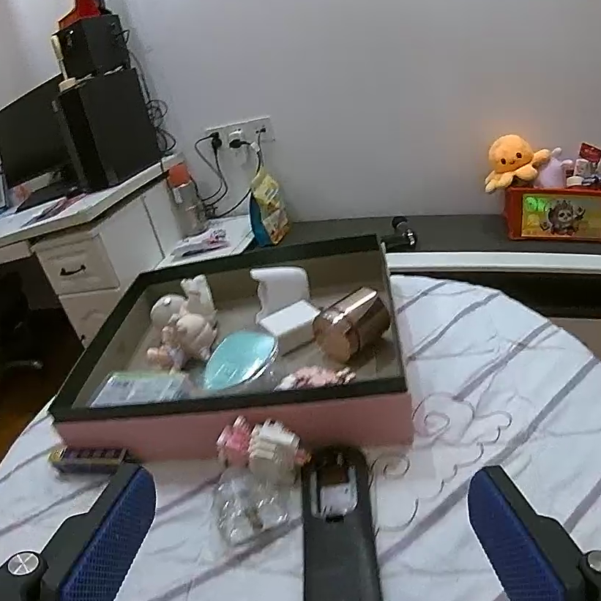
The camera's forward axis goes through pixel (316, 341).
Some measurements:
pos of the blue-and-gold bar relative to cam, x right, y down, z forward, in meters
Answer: [-0.174, 0.085, 0.323]
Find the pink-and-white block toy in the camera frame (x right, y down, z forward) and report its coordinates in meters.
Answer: [-0.030, 0.056, 0.277]
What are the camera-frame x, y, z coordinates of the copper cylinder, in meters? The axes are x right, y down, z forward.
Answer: [0.035, -0.022, 0.362]
